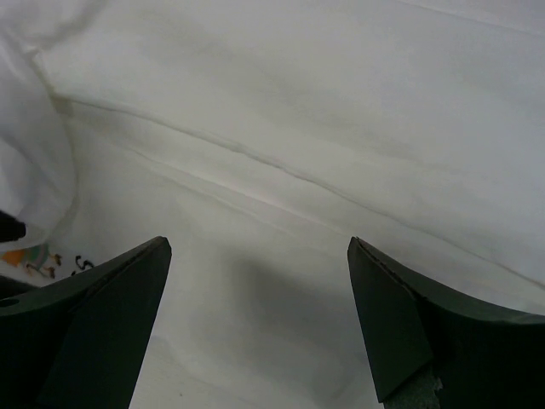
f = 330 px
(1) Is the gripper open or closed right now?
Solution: It's open, with a clear gap between the two fingers.
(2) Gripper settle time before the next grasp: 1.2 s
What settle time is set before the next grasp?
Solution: The settle time is 1.2 s.
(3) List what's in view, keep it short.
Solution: White fabric, two dark gripper fingers, part of a colourful printed graphic.
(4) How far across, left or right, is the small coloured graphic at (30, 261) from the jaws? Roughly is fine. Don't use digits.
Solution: Twenty centimetres to the left.
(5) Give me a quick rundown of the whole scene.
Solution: The wrist camera is looking closely at white cloth that fills most of the view, with a seam or crease line running diagonally across it. Two dark gripper fingers come in from the bottom corners. A bit of a coloured print with dark markings shows at the left edge.
